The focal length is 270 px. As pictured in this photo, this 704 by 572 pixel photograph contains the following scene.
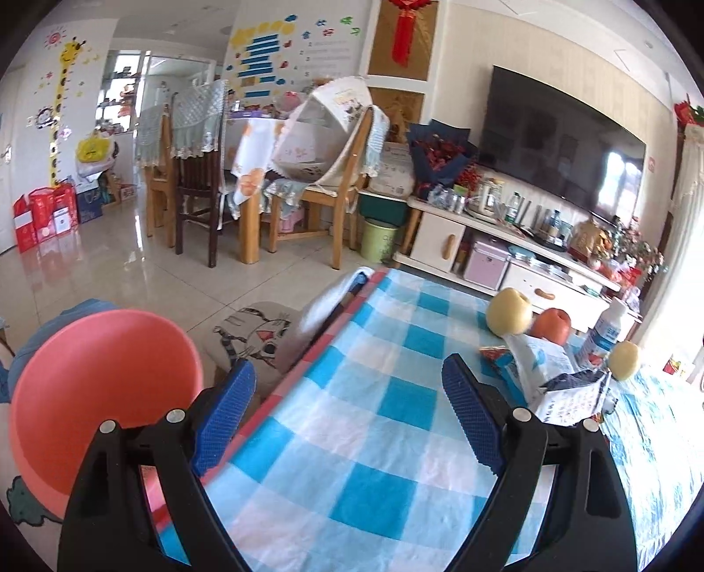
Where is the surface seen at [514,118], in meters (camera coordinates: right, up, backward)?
(0.990, 1.009, -1.147)

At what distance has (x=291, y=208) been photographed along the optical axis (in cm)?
169.5

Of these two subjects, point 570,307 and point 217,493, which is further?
point 570,307

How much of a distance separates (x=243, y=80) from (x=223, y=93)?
1.466m

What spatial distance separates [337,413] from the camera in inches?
9.03

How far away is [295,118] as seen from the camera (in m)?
1.065

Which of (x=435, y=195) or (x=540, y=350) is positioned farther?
(x=435, y=195)

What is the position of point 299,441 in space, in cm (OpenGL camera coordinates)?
(-4.0, -12.8, -19.6)

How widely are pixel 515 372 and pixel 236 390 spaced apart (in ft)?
0.932

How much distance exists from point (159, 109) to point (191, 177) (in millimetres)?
522

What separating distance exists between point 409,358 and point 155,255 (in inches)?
64.33

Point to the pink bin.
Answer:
[101,396]

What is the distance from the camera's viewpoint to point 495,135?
124.7 cm

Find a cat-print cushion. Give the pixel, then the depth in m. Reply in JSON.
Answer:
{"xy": [260, 334], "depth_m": 0.579}

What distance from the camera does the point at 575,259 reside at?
118.9 cm

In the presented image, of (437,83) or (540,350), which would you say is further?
(437,83)

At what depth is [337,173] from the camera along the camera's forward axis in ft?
4.224

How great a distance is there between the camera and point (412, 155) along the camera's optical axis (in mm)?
1355

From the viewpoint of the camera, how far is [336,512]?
0.146 metres

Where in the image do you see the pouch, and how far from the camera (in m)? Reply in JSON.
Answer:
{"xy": [568, 390], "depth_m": 0.185}
